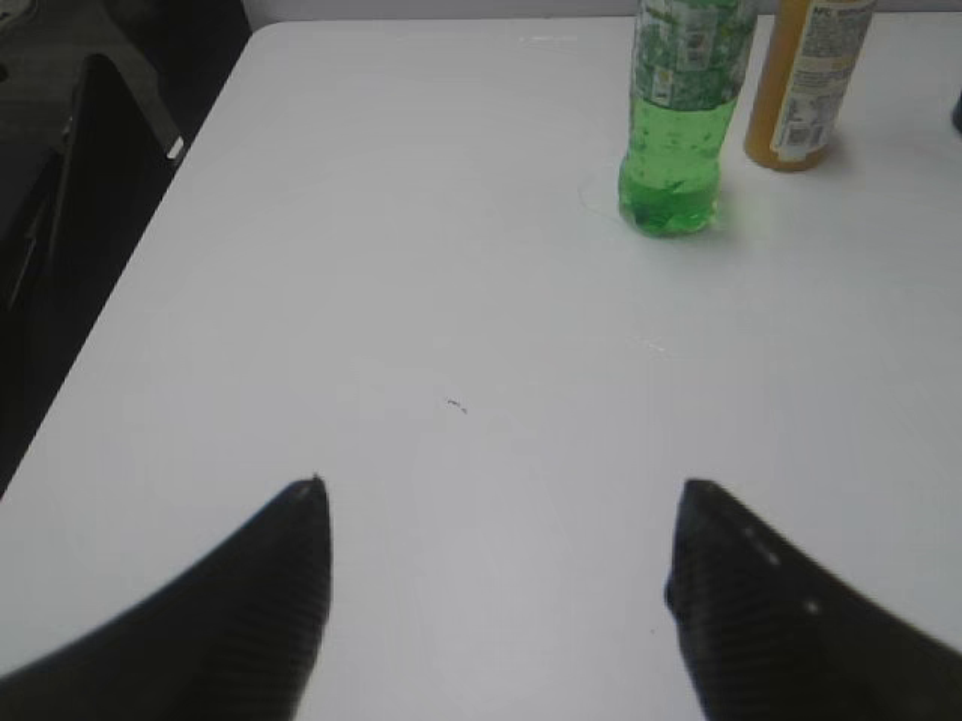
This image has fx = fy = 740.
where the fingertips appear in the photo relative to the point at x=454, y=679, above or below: above
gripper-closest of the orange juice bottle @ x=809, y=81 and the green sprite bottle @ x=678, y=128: green sprite bottle
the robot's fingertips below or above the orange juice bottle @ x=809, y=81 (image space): below
